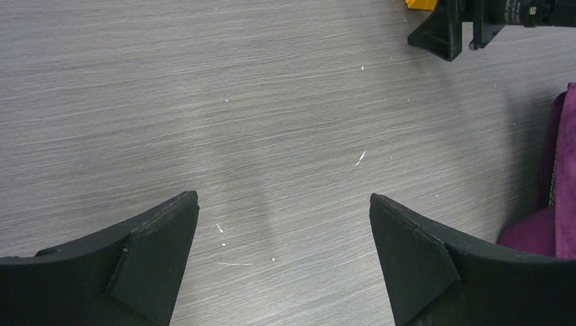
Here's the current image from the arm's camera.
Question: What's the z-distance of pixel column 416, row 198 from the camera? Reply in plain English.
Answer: That's 36.8 cm.

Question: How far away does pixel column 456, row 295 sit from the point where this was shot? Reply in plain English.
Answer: That's 7.4 cm.

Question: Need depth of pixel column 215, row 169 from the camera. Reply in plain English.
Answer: Approximately 32.2 cm.

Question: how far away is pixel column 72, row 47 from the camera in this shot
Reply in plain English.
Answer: The camera is 31.5 cm from pixel column 72, row 47.

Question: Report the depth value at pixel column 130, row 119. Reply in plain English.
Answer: Maybe 31.3 cm.

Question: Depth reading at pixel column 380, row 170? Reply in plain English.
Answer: 36.5 cm from the camera.

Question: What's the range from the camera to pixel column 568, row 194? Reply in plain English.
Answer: Approximately 33.7 cm.

